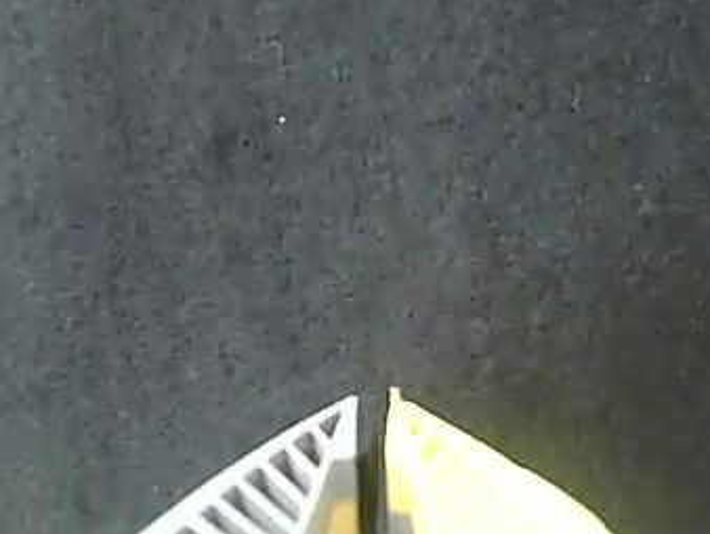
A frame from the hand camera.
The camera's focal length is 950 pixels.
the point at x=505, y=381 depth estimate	13.6 centimeters
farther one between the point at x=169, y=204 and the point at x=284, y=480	the point at x=169, y=204
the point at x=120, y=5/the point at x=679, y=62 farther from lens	the point at x=120, y=5
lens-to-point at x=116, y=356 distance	15.0 centimeters
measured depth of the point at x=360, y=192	14.4 centimeters
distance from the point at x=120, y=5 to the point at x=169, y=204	3.4 centimeters
